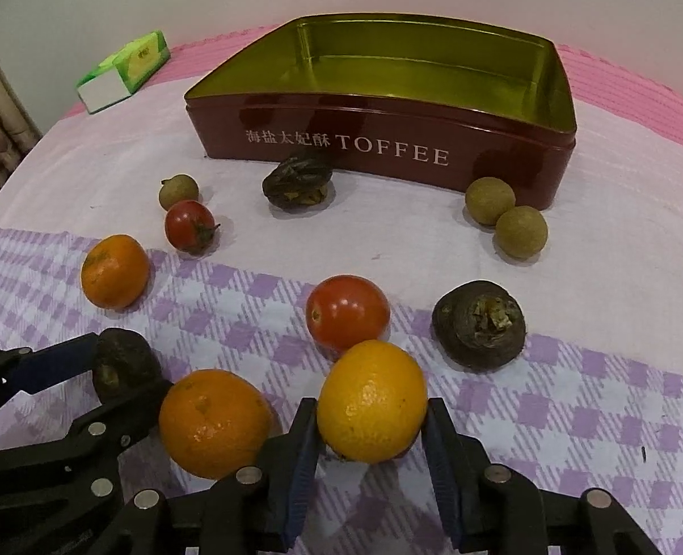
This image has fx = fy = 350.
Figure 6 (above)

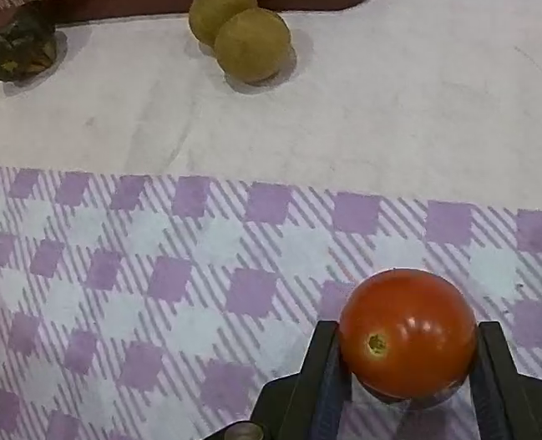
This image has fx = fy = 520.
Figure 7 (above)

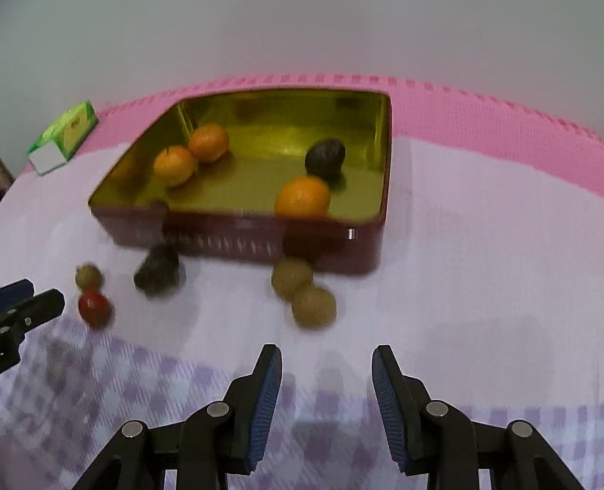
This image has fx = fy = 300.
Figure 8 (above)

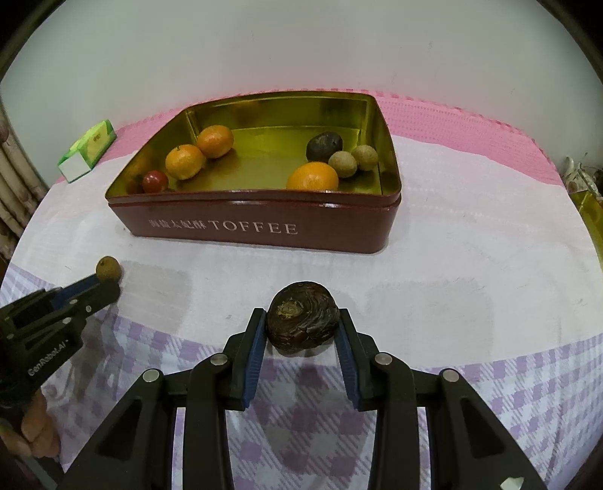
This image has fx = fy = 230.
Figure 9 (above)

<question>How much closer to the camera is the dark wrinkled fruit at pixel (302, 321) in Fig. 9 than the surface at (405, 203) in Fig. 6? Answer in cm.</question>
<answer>7 centimeters.</answer>
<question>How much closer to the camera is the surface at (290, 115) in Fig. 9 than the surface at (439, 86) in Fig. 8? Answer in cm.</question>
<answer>10 centimeters.</answer>
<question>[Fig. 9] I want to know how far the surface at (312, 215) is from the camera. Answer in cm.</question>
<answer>About 13 centimeters.</answer>
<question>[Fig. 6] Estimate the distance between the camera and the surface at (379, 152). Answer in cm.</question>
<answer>About 18 centimeters.</answer>
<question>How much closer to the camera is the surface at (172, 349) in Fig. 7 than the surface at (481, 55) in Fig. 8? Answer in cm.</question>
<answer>15 centimeters.</answer>
